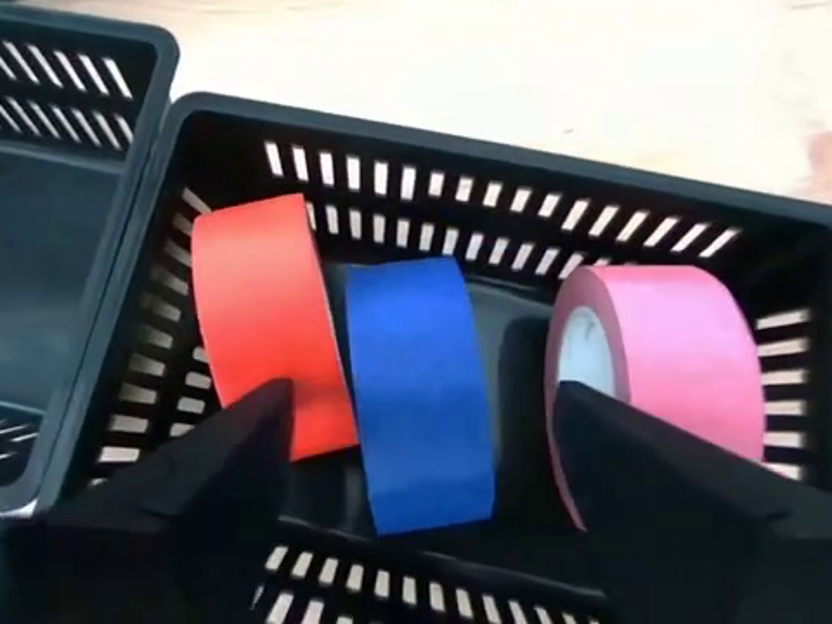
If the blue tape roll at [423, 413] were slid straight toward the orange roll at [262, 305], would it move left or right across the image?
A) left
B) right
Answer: A)
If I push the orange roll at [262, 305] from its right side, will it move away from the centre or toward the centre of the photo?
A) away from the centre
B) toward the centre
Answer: A)
